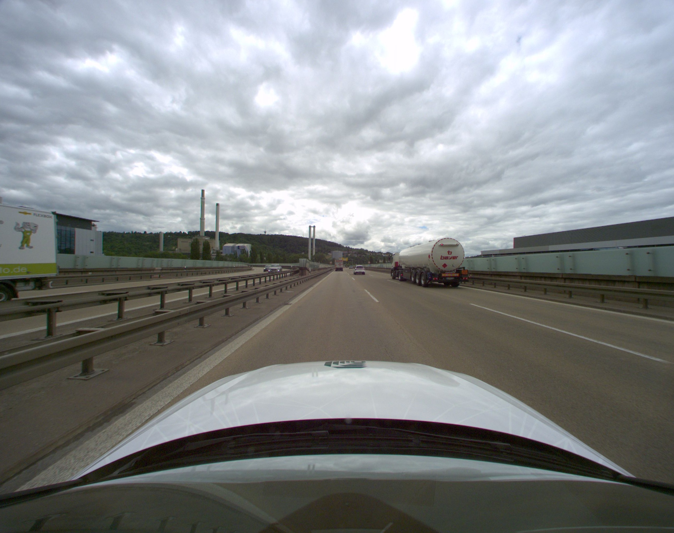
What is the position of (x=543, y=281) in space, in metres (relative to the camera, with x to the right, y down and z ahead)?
(9.58, 0.78, 11.97)

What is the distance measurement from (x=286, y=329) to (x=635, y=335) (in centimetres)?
774

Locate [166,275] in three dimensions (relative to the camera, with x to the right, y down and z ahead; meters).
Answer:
(-20.27, 1.20, 29.13)

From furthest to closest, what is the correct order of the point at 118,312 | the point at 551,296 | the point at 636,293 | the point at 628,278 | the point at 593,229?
the point at 593,229
the point at 551,296
the point at 628,278
the point at 636,293
the point at 118,312

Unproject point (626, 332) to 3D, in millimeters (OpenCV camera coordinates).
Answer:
(6285, 1478, 5568)

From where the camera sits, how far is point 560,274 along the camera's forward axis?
40.9 ft

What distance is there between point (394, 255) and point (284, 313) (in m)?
21.9

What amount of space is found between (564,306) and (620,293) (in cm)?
172

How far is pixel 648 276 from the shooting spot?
8.88 meters

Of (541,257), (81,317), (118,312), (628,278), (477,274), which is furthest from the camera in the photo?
(477,274)

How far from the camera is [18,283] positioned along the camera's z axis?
8.80 metres

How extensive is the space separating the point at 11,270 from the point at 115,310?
4665mm

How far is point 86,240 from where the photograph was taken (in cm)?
1085

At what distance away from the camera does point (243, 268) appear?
193 feet

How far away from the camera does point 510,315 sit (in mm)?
7493

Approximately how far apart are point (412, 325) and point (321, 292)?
347 inches

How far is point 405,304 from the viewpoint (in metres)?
9.91

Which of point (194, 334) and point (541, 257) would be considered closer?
point (194, 334)

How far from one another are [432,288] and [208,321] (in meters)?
13.8

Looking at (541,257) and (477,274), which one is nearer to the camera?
(541,257)

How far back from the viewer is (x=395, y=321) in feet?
22.4

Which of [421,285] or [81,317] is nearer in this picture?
[81,317]

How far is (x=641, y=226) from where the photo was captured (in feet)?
202
